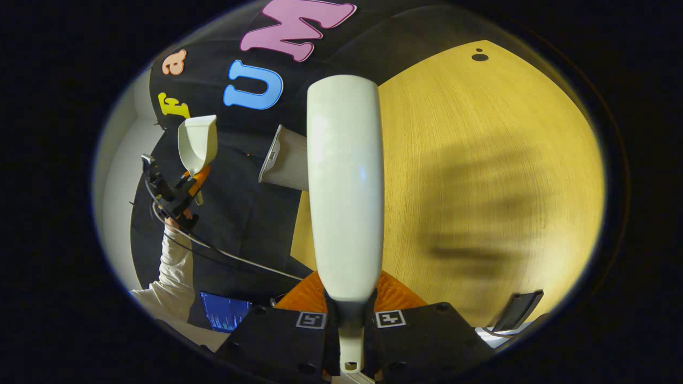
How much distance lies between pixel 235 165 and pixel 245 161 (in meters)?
0.075

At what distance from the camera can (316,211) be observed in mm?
83

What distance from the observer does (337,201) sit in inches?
2.99

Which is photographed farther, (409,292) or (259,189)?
(259,189)

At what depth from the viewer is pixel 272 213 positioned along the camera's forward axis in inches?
39.64

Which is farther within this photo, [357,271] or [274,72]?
[274,72]

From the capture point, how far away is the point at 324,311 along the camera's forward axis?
0.068 meters

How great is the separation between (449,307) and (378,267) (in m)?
0.048

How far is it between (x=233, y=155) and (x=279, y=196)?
16.73 inches

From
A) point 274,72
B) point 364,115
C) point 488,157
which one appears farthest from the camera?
point 274,72

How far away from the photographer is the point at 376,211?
0.079 m

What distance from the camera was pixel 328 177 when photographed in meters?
0.076

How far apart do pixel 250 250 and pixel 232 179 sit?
20.34 inches

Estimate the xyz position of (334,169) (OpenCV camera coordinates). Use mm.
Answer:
(-3, -11, 75)

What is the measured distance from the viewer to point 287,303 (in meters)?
0.073

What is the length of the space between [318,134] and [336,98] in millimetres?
23

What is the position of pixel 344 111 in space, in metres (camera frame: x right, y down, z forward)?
(0.001, -0.042, 0.071)

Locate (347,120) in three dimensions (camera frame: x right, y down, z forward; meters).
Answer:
(0.003, -0.037, 0.072)

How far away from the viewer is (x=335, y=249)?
7.9 centimetres

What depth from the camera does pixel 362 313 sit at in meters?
0.083

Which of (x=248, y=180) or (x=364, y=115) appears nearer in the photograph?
(x=364, y=115)

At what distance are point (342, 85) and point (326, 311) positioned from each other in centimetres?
12.9

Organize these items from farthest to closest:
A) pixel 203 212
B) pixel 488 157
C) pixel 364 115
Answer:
pixel 203 212 → pixel 488 157 → pixel 364 115
